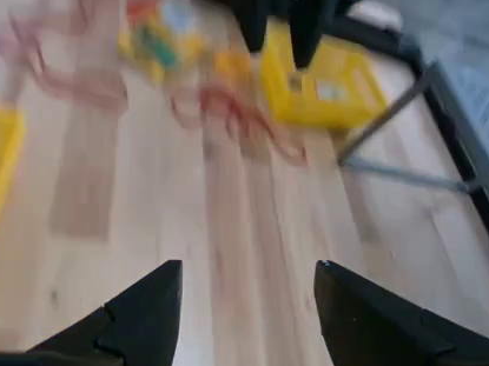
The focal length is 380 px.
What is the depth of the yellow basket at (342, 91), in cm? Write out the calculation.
Actual span ≈ 15.4 cm
Opposite edges: (261, 69), (376, 85)
Apparent span = √((376 − 261)² + (85 − 69)²) = 116 px
Distance = focal length × actual span ÷ apparent span = 380 × 15.4 ÷ 116 = 50.4 cm
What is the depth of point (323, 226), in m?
0.407
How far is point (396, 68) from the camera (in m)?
0.658
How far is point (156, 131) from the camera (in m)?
0.388
